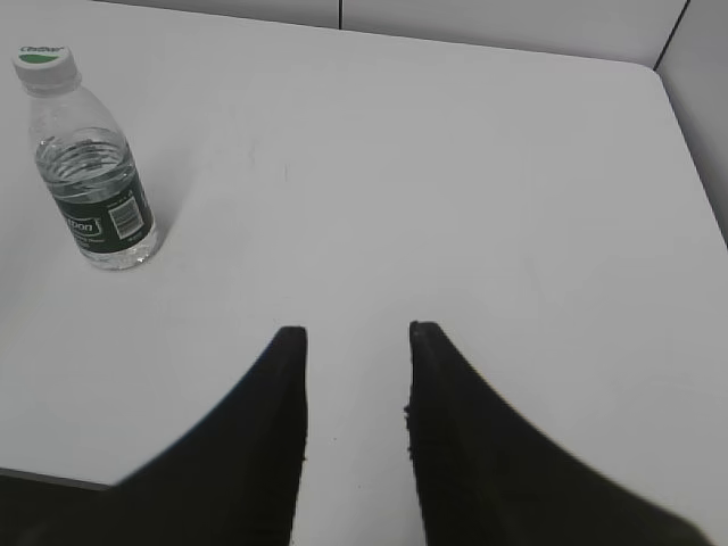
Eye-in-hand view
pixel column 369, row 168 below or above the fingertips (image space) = above
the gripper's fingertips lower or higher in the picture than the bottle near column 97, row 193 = lower
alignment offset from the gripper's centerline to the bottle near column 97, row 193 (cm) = left by 17, down by 4
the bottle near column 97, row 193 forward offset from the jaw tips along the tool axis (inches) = 10
